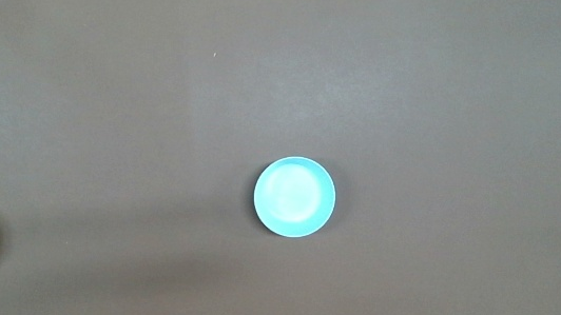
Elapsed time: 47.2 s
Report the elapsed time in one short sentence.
The elapsed time is 47.2 s.

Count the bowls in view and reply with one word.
One

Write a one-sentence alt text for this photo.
A small, round, light blue bowl sits on a plain grey-brown surface, seen from above.

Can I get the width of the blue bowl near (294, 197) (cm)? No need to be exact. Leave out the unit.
12

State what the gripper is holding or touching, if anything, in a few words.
Nothing that can be seen.

